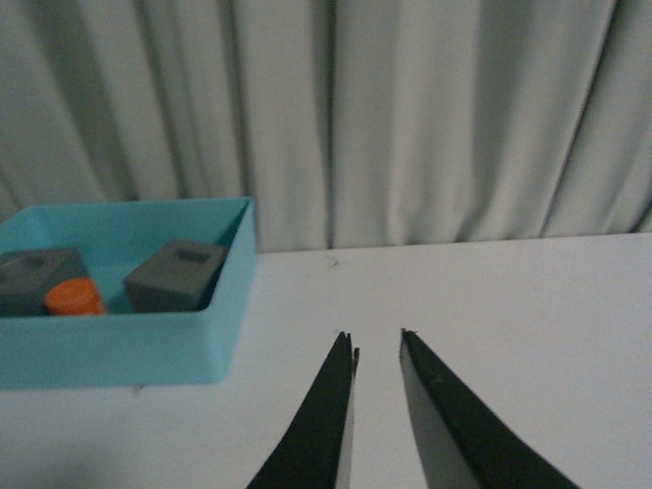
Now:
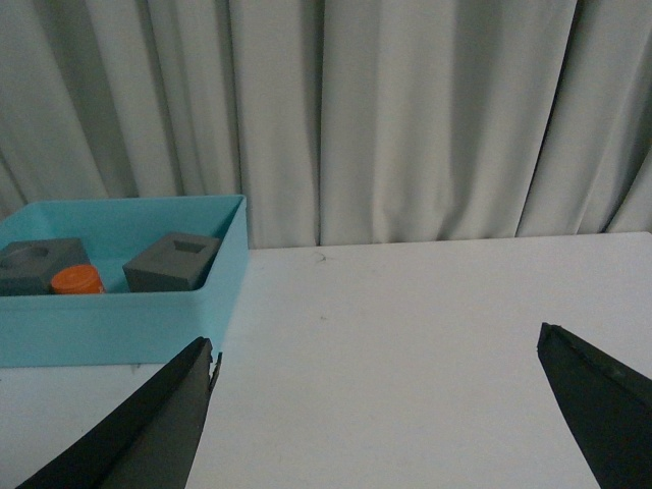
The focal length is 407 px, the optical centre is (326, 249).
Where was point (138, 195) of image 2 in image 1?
[137, 196]
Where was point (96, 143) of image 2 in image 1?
[91, 144]
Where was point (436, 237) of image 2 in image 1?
[455, 239]
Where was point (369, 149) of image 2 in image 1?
[385, 147]
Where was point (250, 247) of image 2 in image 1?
[257, 251]
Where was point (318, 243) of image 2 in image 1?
[330, 246]
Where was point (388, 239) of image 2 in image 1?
[404, 241]
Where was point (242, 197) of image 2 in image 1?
[249, 199]
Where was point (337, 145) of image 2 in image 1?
[351, 143]
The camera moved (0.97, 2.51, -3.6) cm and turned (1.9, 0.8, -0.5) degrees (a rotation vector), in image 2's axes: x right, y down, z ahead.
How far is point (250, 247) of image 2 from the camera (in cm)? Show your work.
Same point in image 1: (257, 251)
Lens distortion: small
Without the rotation = (257, 251) rotated by (-1.9, -0.8, 0.5) degrees = (251, 264)
Disparity in y = 264 − 247 = 17 px
Pixels from centre = 264 − 249 = 15 px
Depth = (focal length × move down − pixels from centre × move ahead) / disparity = (407 × 2.51 − 15 × (-3.6)) / 17 = (1021.57 − (-54)) / 17 = 1075.57 / 17 = 63.3 cm
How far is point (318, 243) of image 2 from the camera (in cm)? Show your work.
Same point in image 1: (330, 246)
Lens distortion: small
Without the rotation = (330, 246) rotated by (-1.9, -0.8, 0.5) degrees = (324, 260)
Disparity in y = 260 − 243 = 17 px
Pixels from centre = 260 − 249 = 11 px
Depth = (focal length × move down − pixels from centre × move ahead) / disparity = (407 × 2.51 − 11 × (-3.6)) / 17 = (1021.57 − (-39.6)) / 17 = 1061.17 / 17 = 62.4 cm
